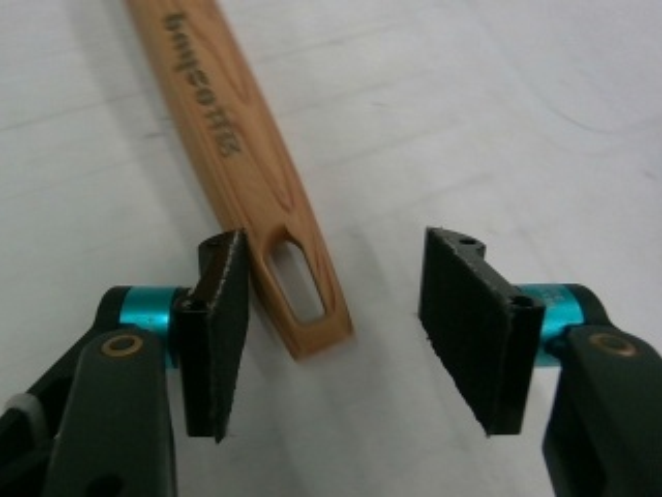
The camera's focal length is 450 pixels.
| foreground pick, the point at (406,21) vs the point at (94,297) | the point at (94,297) |
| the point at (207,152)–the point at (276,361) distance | 5 cm |
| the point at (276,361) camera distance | 11 cm |
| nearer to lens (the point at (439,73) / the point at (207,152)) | the point at (207,152) |
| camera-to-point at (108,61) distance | 12 cm |
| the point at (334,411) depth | 11 cm |
